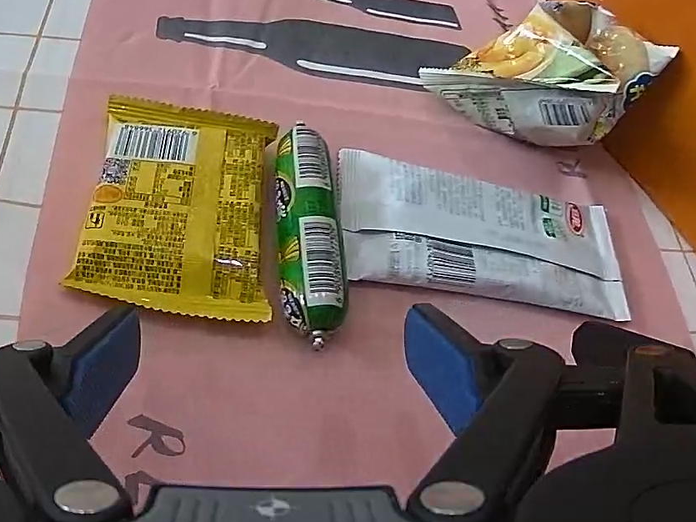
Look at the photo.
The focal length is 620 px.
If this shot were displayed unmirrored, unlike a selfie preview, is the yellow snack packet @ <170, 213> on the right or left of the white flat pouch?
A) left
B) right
A) left

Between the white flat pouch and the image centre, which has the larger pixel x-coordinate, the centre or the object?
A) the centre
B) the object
B) the object

